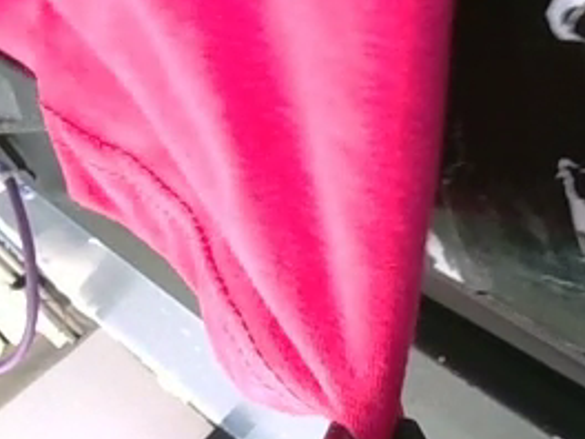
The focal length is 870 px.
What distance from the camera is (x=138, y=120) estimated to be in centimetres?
17.3

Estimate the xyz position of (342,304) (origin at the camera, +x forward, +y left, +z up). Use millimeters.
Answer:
(123, -7, -12)

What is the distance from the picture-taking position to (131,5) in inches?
5.13

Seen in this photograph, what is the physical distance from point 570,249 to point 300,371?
0.05m

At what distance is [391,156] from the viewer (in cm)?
10.6

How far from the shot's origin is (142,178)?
0.18m

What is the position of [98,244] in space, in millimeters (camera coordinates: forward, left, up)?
(462, 99, -14)

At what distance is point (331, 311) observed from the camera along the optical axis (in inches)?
4.96

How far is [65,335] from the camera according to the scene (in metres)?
1.52

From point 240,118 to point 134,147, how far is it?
6.0 cm

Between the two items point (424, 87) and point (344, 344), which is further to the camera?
point (344, 344)

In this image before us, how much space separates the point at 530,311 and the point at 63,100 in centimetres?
10.7

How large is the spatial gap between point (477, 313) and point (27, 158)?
0.29m

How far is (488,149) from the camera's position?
0.395 feet

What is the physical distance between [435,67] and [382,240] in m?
0.03

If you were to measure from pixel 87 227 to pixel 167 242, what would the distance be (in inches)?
11.14

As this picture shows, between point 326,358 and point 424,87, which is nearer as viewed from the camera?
point 424,87

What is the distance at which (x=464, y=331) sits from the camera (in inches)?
7.51

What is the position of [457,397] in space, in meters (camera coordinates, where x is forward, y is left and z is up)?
(0.206, -0.040, -0.043)

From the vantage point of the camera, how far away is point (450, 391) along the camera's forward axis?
0.678 feet
